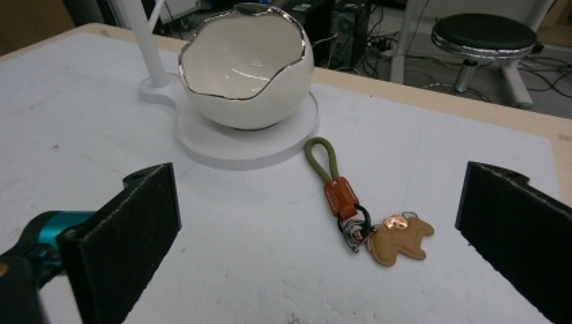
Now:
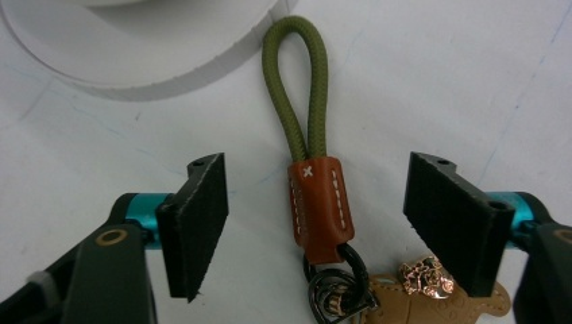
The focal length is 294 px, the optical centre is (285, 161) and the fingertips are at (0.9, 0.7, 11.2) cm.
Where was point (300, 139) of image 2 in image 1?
[327, 176]
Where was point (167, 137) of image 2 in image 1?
[259, 183]
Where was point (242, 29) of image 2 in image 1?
[292, 142]
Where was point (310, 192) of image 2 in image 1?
[337, 189]
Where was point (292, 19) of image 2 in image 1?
[317, 138]
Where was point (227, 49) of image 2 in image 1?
[290, 146]
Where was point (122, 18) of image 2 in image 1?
[237, 136]
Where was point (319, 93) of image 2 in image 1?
[333, 160]
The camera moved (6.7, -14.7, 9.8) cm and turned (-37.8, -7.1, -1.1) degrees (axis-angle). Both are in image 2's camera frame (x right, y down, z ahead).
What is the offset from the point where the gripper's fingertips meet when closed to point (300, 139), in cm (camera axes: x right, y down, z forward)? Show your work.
Match in image 1: (327, 176)
Lens distortion: small
Corrected for the turn = (327, 176) rotated by (37.8, 7.1, 1.1) degrees = (382, -46)
Shift in y = -46 - 139 = -185 px
Pixels from centre = -46 - 161 = -207 px
Depth = (focal length * move down - pixels from centre * move ahead) / shift = (294 * (-14.7) - (-207) * 9.8) / (-185) = (-4321.8 - (-2028.6)) / (-185) = -2293.2 / (-185) = 12.4 cm
Right of the camera = (x - centre x) * depth / focal length = (300 - 285) * 12.4 / 294 = 0.6 cm
Down from the camera = (y - centre y) * depth / focal length = (139 - 161) * 12.4 / 294 = -0.9 cm
Offset = (right, down, depth) - fingertips = (0.6, -0.9, 12.4) - (0.9, 0.7, 11.2) = (-0.3, -1.6, 1.2) cm
Is that point where the fingertips would close? no
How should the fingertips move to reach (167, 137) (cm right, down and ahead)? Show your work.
Match in image 1: (259, 183)
Lens distortion: small
Corrected for the turn = (259, 183) rotated by (37.8, 7.1, 1.1) degrees = (297, -34)
Shift in y = -34 - 137 = -171 px
Pixels from centre = -34 - 161 = -195 px
Depth = (focal length * move down - pixels from centre * move ahead) / shift = (294 * (-14.7) - (-195) * 9.8) / (-171) = (-4321.8 - (-1911)) / (-171) = -2410.8 / (-171) = 14.1 cm
Right of the camera = (x - centre x) * depth / focal length = (167 - 285) * 14.1 / 294 = -5.7 cm
Down from the camera = (y - centre y) * depth / focal length = (137 - 161) * 14.1 / 294 = -1.2 cm
Offset = (right, down, depth) - fingertips = (-5.7, -1.2, 14.1) - (0.9, 0.7, 11.2) = (-6.6, -1.9, 2.9) cm
Is that point where the fingertips would close? no
